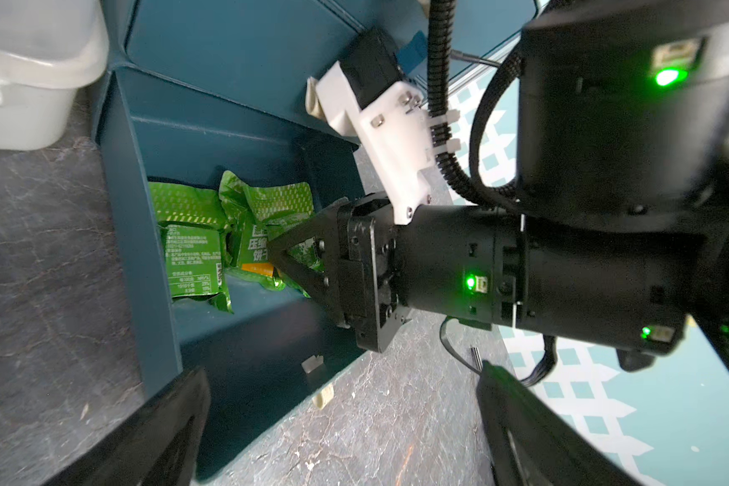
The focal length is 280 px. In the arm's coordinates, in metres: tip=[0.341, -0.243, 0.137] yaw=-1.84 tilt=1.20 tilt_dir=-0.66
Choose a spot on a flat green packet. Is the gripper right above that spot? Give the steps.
Flat green packet: at (192, 253)
Spot straight below the gripper: (193, 401)
Offset right in the picture ≈ -0.031 m
Offset up in the picture ≈ 0.074 m
Picture right, in the arm's axes = (cos(yaw), sin(yaw)) = (cos(-1.84), sin(-1.84)) = (-0.266, -0.964)
Picture up, in the arm's axes = (-sin(yaw), cos(yaw)) = (0.964, -0.266)
Move = offset right × picture right + offset up × picture up = -0.031 × (-0.266, -0.964) + 0.074 × (0.964, -0.266) = (0.080, 0.010) m
New position = tip + move = (0.341, -0.243) + (0.080, 0.010) = (0.421, -0.233) m
Length of the move = √(0.080² + 0.010²) = 0.081 m
Lined up (within 0.02 m)? 0.081 ≥ 0.02, so no
